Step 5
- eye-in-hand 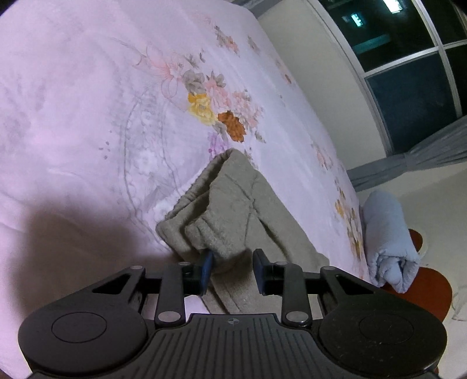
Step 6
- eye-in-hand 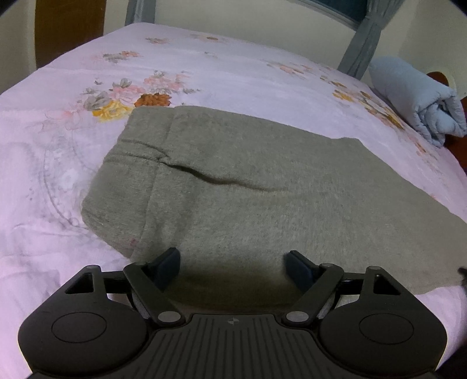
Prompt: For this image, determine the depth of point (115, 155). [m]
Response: 0.166

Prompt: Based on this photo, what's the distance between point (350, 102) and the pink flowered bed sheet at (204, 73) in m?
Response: 0.452

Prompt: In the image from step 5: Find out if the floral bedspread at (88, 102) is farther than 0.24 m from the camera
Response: No

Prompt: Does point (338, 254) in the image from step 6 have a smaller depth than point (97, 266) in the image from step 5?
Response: No

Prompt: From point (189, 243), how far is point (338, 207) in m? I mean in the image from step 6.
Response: 0.161

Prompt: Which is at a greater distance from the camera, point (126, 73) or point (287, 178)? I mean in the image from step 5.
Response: point (287, 178)

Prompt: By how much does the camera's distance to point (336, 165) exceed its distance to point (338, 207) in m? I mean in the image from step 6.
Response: 0.047

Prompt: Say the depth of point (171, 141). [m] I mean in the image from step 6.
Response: 0.193

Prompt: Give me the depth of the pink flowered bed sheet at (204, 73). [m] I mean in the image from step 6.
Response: 0.418

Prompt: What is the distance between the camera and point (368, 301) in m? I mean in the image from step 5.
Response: 0.062

